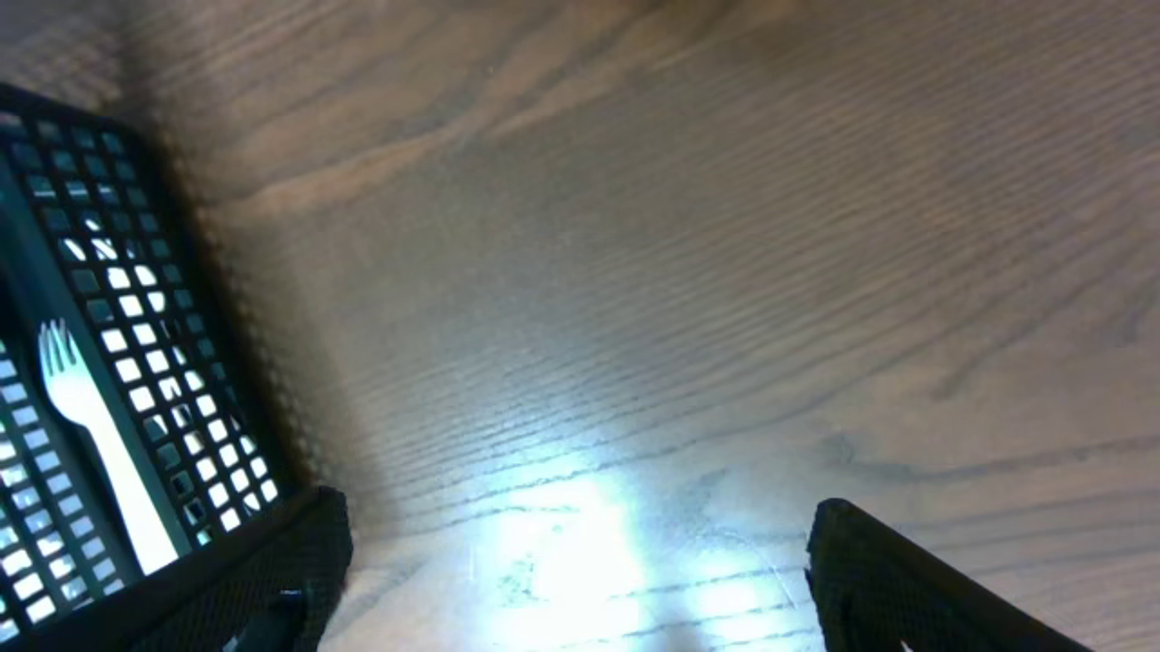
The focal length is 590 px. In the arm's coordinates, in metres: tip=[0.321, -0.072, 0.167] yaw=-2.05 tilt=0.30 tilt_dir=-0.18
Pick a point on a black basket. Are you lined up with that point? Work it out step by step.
Black basket: pixel (102, 270)
Going straight down, the gripper lands at: (612, 343)
Offset right in the image ≈ -0.196 m
Offset up in the image ≈ 0.036 m
Image right, in the arm's axes = (cos(yaw), sin(yaw)) = (cos(-2.05), sin(-2.05)) = (-0.461, -0.887)
Image up, in the arm's axes = (-sin(yaw), cos(yaw)) = (0.887, -0.461)
Move = offset right × image right + offset up × image up = -0.196 × (-0.461, -0.887) + 0.036 × (0.887, -0.461) = (0.122, 0.157) m
Goal = tip + move = (0.321, -0.072) + (0.122, 0.157) = (0.443, 0.085) m
Distance to move = √(0.122² + 0.157²) = 0.199 m
Lined up (within 0.02 m)? 0.199 ≥ 0.02, so no
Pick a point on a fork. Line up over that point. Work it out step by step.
Fork: pixel (75, 395)
Going straight down, the gripper lands at: (612, 343)
Offset right in the image ≈ -0.263 m
Offset up in the image ≈ -0.029 m
Image right, in the arm's axes = (cos(yaw), sin(yaw)) = (cos(-2.05), sin(-2.05)) = (-0.461, -0.887)
Image up, in the arm's axes = (-sin(yaw), cos(yaw)) = (0.887, -0.461)
Move = offset right × image right + offset up × image up = -0.263 × (-0.461, -0.887) + (-0.029) × (0.887, -0.461) = (0.096, 0.247) m
Goal = tip + move = (0.321, -0.072) + (0.096, 0.247) = (0.417, 0.175) m
Distance to move = √(0.096² + 0.247²) = 0.265 m
Lined up before moving (within 0.02 m)? 0.265 ≥ 0.02, so no
